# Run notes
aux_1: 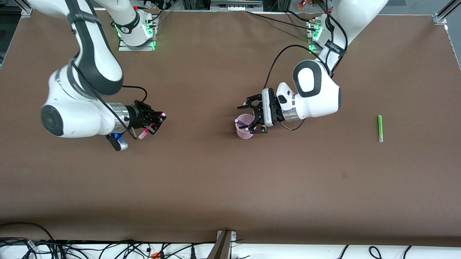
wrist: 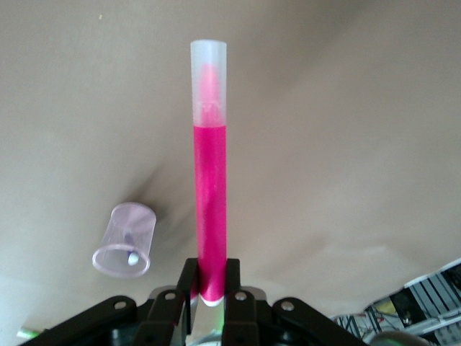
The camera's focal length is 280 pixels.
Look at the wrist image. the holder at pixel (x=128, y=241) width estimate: 79mm
